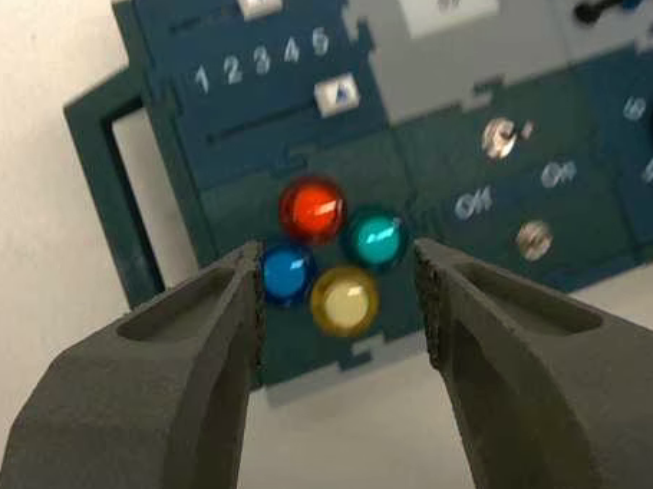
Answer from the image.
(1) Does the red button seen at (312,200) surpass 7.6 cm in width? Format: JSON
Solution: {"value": false}
